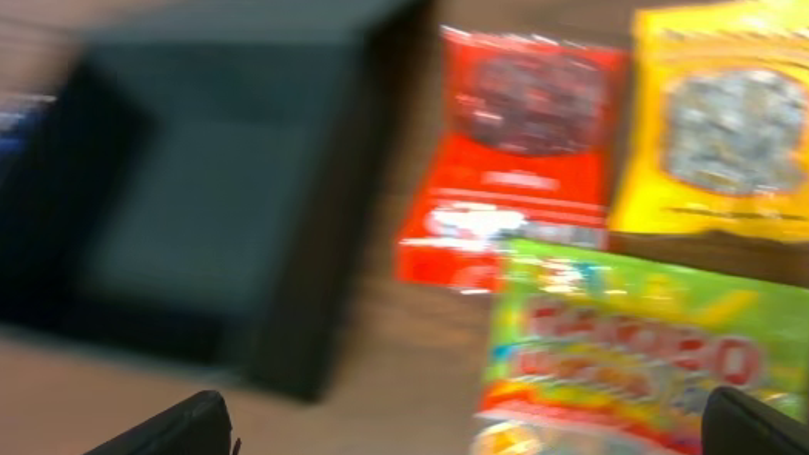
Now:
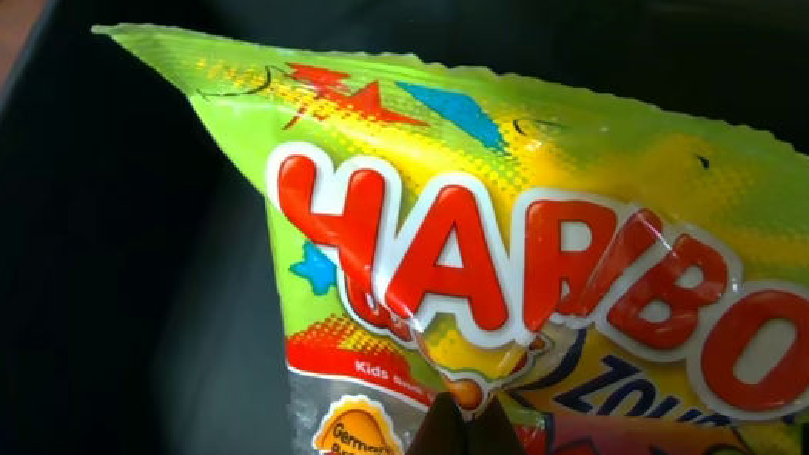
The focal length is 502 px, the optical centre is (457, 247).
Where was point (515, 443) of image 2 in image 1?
on the gripper
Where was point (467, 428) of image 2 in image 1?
on the gripper
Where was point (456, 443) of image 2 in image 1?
on the gripper
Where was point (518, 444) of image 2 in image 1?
on the gripper
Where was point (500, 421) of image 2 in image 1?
on the gripper
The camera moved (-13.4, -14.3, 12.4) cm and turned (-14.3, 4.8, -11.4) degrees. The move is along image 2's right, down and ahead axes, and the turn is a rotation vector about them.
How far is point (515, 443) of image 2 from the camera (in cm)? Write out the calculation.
In image 1: it moves with the camera, so can't triangulate
Depth by eye ≈ 7.1 cm
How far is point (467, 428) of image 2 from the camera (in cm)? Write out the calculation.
In image 1: it moves with the camera, so can't triangulate
Depth by eye ≈ 7.8 cm
